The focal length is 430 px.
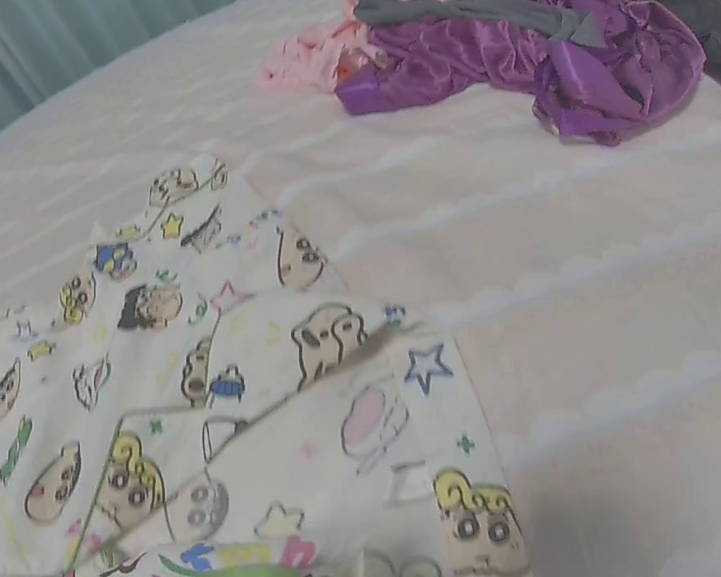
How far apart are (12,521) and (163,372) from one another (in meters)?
0.129

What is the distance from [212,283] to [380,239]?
10.9 centimetres

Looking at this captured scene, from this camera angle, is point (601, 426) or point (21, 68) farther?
point (21, 68)

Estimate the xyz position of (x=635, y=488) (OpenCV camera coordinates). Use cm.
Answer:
(11.9, 7.6, 15.6)

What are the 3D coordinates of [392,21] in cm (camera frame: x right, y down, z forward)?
(4.3, -27.6, 42.4)

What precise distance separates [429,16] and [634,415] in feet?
1.299

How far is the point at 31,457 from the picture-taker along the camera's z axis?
0.196 metres

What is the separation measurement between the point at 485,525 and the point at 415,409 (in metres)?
0.059

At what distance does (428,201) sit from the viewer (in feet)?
0.977

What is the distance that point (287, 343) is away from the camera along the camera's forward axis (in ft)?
0.706

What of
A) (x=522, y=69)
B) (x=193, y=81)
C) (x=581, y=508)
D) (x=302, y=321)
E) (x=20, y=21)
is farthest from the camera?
(x=20, y=21)

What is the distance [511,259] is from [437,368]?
3.56 inches

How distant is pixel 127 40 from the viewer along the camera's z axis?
48.97 inches

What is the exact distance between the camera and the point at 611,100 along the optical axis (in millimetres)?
298

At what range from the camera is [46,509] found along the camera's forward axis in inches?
6.74

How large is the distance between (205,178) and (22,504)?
29.8 centimetres

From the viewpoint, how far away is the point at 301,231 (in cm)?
29.4

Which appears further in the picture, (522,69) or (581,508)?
(522,69)

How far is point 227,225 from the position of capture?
0.286 meters

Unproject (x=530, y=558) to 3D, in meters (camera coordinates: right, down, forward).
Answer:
(0.072, 0.101, 0.146)

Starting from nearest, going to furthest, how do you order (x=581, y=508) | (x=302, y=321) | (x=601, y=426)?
1. (x=581, y=508)
2. (x=601, y=426)
3. (x=302, y=321)

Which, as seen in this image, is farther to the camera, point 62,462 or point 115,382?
point 115,382

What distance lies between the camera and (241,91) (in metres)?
0.517
